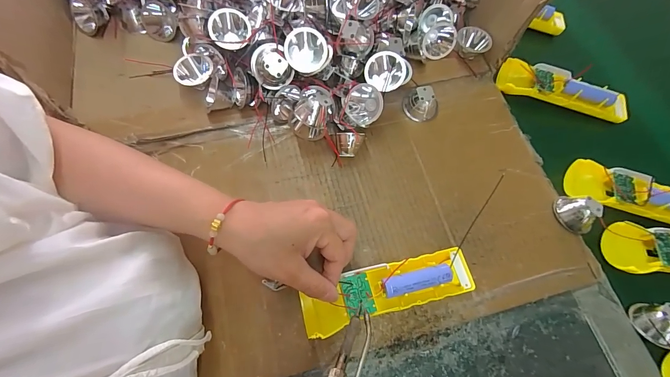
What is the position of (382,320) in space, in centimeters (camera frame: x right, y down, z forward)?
(4.5, 12.4, 30.1)

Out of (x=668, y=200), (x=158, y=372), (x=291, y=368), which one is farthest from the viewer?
(x=668, y=200)

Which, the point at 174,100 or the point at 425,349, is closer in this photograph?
the point at 425,349

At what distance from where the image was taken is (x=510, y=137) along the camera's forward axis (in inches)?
14.74

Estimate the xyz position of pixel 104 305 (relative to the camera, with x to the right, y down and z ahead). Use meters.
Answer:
(-0.134, 0.068, 0.186)

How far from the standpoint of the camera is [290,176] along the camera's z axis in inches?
13.91

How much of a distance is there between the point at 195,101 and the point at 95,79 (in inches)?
4.47

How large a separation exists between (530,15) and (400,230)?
0.262 metres

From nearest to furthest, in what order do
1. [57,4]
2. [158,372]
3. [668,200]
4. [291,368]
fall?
1. [158,372]
2. [291,368]
3. [668,200]
4. [57,4]

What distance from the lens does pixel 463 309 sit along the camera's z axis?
0.997ft

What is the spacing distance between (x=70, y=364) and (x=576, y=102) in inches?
20.36

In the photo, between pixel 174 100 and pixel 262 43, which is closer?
pixel 262 43

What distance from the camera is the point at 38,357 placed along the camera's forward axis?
0.511 ft

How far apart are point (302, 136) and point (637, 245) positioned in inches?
14.18

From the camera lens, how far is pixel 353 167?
362 millimetres

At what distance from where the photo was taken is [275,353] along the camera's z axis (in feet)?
0.948

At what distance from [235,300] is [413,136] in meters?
0.263

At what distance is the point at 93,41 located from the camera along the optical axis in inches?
14.97

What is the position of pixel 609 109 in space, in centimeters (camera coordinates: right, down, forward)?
(32.6, -9.4, 38.1)

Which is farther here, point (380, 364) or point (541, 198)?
point (541, 198)

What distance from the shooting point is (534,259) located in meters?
0.318

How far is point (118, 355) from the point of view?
18.6 centimetres

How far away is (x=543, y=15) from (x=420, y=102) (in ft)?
0.760
